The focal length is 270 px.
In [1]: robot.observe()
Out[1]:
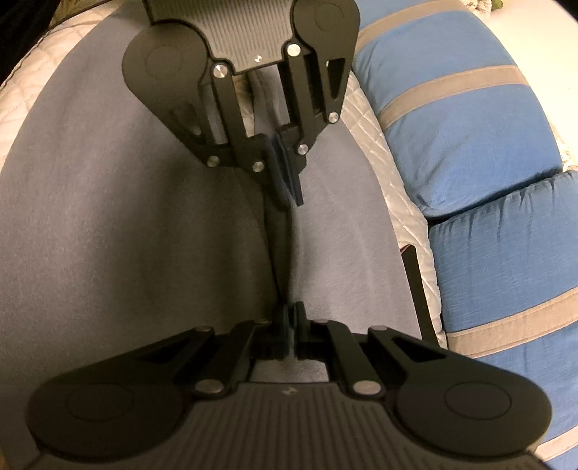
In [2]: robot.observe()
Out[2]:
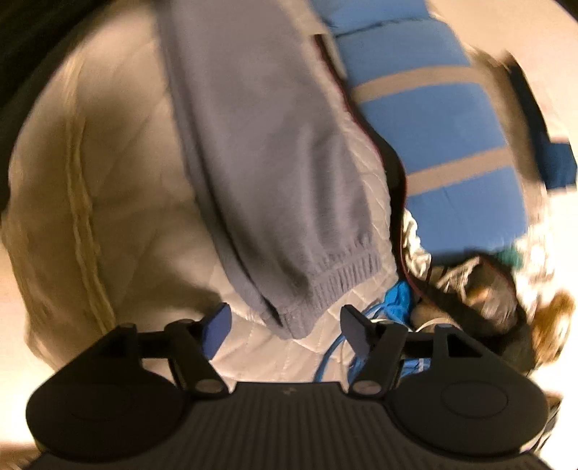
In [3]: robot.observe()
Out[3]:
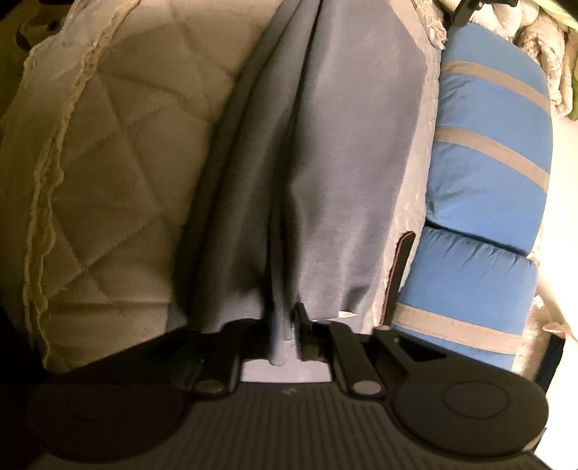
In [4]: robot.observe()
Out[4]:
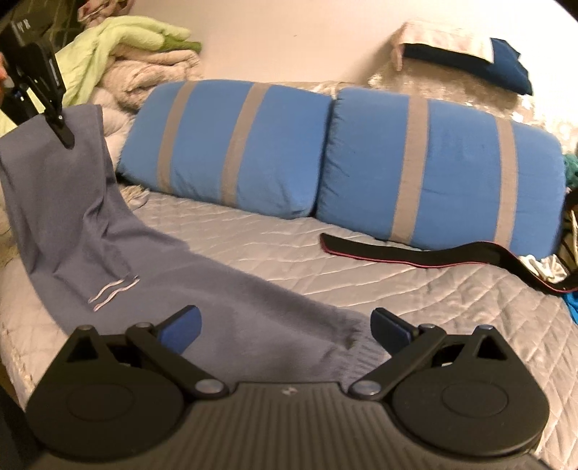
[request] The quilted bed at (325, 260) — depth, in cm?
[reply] 45.1 cm
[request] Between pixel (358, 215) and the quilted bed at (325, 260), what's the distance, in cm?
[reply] 14.5 cm
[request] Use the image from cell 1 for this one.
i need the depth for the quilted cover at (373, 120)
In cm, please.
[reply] 43.6 cm
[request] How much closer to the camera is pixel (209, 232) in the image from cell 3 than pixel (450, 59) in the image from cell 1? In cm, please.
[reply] 20.6 cm
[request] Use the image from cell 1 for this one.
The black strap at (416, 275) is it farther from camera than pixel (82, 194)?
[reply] Yep
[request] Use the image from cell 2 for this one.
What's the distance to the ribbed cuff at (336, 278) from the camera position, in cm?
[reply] 21.7 cm
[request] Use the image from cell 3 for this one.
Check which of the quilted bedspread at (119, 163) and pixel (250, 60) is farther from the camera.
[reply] Pixel (250, 60)
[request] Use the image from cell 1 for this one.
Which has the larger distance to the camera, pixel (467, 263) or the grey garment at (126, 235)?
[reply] Pixel (467, 263)
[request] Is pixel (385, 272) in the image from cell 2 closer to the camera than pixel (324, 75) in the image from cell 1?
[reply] Nope
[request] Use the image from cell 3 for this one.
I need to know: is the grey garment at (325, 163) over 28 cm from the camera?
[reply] Nope
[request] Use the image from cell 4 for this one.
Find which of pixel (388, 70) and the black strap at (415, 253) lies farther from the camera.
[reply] Pixel (388, 70)
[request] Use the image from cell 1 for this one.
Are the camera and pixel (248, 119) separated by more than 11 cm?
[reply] Yep
